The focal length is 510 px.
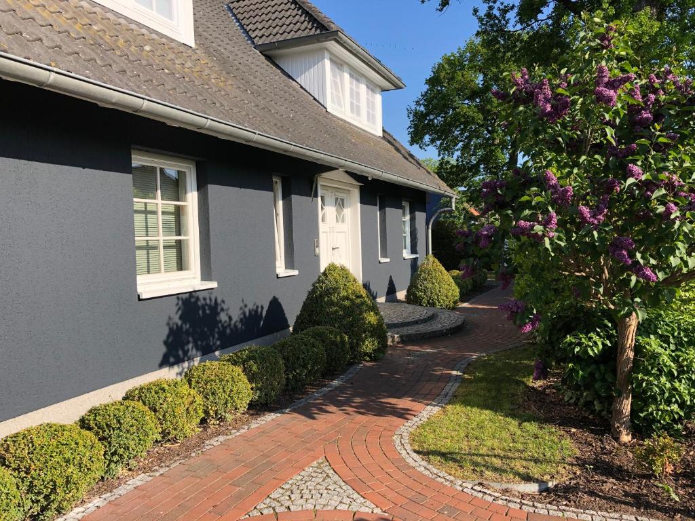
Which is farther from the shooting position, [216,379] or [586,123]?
[216,379]

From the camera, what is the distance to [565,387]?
17.0ft

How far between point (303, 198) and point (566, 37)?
274 inches

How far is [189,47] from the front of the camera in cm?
754

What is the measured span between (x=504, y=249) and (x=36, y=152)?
4.09 m

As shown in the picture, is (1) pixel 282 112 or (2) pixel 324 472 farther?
(1) pixel 282 112

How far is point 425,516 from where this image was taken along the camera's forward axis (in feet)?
11.1

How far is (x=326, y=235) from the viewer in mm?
10289

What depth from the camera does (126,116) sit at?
5.34m

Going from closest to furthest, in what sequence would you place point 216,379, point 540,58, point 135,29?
1. point 216,379
2. point 135,29
3. point 540,58

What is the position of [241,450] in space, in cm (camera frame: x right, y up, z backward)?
(-94, -168, -451)

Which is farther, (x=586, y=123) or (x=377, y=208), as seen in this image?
(x=377, y=208)

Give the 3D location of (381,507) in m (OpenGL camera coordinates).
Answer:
(0.23, -1.70, -3.51)

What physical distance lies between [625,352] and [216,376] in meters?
3.83

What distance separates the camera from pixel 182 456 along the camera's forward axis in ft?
14.4

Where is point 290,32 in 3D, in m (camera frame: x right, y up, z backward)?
(-1.23, 4.96, -11.12)

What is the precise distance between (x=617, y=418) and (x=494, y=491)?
159 centimetres

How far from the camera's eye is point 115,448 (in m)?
3.97

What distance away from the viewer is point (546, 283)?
445cm

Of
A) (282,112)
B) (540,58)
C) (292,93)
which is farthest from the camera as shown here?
(540,58)

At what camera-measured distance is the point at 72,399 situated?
4.66 meters

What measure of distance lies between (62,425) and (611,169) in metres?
4.63

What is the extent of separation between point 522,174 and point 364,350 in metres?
3.88
